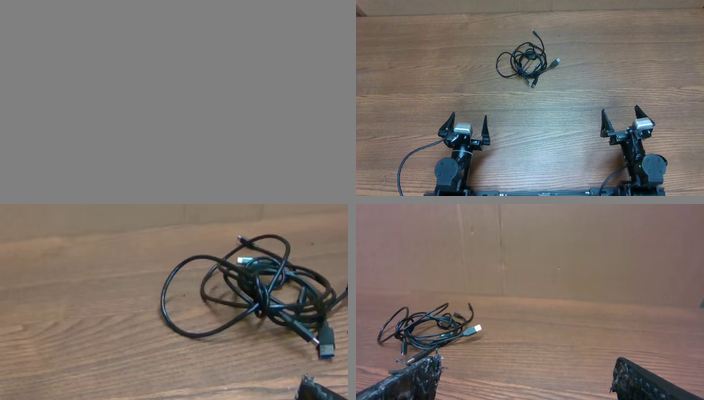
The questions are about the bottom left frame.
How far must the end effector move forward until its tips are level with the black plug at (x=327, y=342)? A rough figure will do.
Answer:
0.20m
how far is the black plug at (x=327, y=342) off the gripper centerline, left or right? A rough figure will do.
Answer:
right 0.19m
